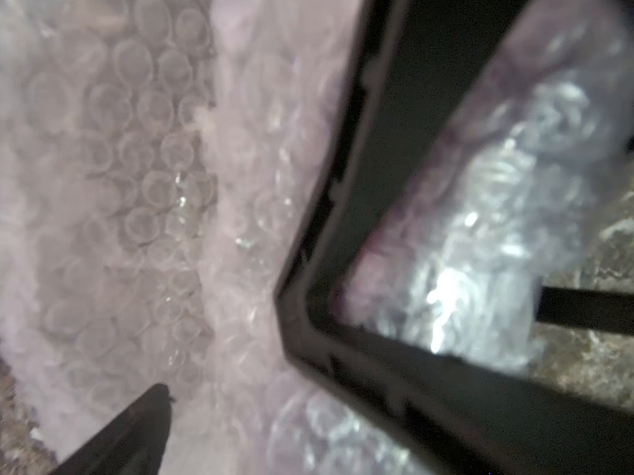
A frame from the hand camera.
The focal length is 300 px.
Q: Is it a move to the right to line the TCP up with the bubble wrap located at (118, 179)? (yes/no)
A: No.
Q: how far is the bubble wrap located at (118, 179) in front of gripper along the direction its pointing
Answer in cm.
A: 3.1 centimetres.
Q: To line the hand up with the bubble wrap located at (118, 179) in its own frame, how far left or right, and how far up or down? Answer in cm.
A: 6.2 centimetres left, 6.1 centimetres up.
